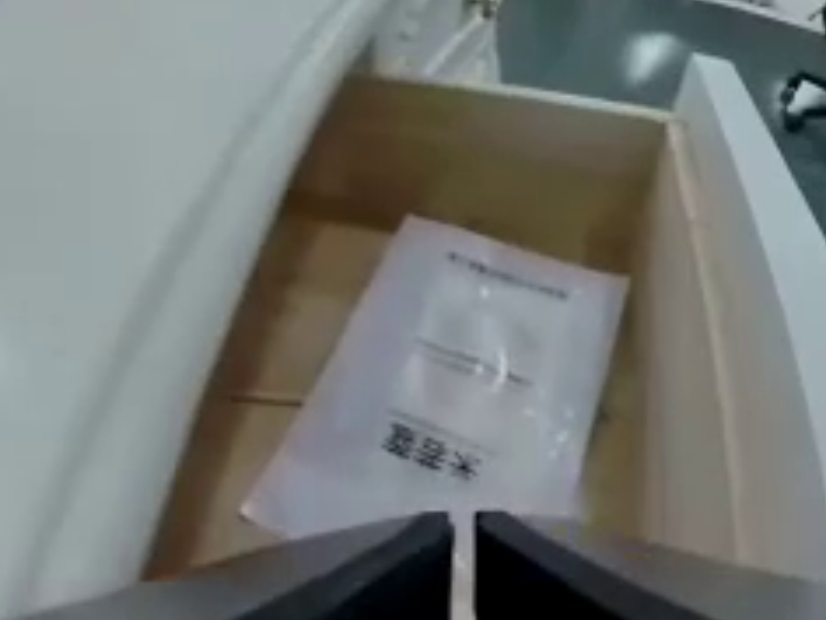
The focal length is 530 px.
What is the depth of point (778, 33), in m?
2.359
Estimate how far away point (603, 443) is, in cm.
19.4
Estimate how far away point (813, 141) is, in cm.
159.6
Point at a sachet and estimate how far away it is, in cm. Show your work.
Pixel: (456, 376)
Opposite edges: (323, 372), (588, 438)
Size in pixels = √((588 − 323)² + (438 − 372)²) = 273 px
Physical size ≈ 10.8 cm
Depth = focal length × physical size / size in pixels = 530 × 10.8 / 273 = 21.0 cm
